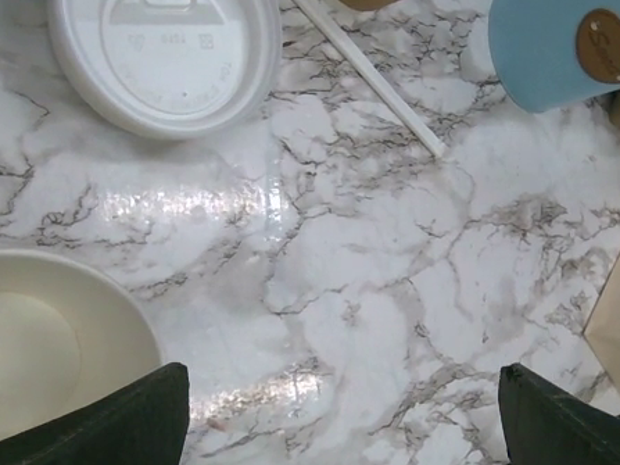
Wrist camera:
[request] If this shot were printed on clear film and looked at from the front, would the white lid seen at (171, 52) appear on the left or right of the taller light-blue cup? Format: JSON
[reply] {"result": "left"}
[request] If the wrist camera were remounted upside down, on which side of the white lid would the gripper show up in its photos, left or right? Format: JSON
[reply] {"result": "left"}
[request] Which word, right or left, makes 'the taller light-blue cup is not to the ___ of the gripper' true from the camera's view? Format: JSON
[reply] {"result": "left"}
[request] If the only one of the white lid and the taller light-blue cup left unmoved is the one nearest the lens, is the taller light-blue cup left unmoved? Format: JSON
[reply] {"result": "no"}
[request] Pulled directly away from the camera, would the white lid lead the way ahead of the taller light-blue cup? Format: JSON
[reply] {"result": "no"}
